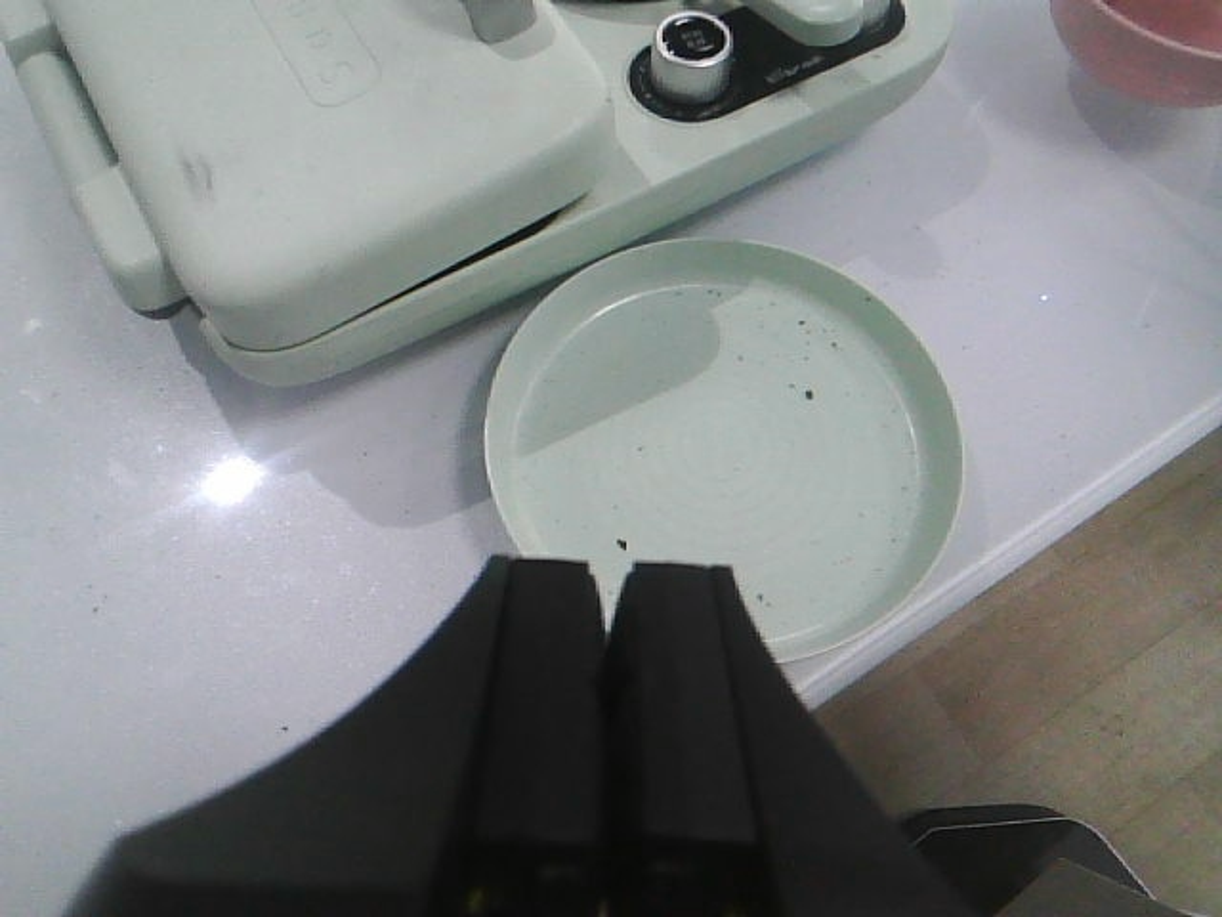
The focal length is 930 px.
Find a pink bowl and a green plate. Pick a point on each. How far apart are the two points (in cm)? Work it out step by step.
Pink bowl: pixel (1156, 48), depth ≈ 40.2 cm
Green plate: pixel (707, 402), depth ≈ 38.7 cm
Gap in the image plane ≈ 24.4 cm
Depth gap = 40.2 - 38.7 = 1.5 cm
Straight-line distance = sqrt(gap in the image plane^2 + depth gap^2) = sqrt(24.4^2 + 1.5^2) = 24.4 cm
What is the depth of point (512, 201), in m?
0.331
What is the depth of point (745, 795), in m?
0.074
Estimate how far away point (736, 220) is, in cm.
43.7
